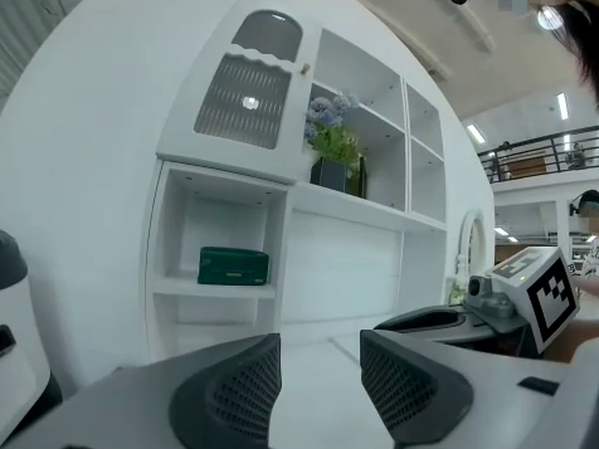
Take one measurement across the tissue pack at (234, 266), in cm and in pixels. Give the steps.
Physical size ≈ 15.8 cm
Edge pixels: (199, 265), (268, 267)
Apparent size = √((268 - 199)² + (267 - 265)²) = 69 px
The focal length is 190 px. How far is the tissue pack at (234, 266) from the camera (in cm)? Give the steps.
Distance from the camera = focal length · physical size / apparent size = 190 · 15.8 / 69 = 43.5 cm
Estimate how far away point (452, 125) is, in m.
1.36
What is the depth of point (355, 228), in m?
0.82
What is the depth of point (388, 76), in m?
0.65
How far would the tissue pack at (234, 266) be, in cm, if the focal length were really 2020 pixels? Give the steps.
Distance from the camera = focal length · physical size / apparent size = 2020 · 15.8 / 69 = 462.6 cm
